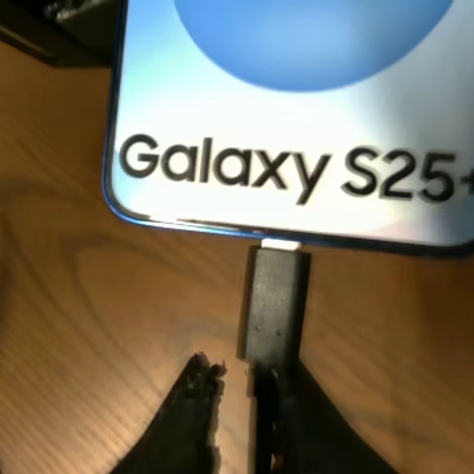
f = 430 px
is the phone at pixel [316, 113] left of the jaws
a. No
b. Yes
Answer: a
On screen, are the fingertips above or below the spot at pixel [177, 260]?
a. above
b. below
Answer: b
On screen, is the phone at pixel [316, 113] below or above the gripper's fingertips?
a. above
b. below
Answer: a
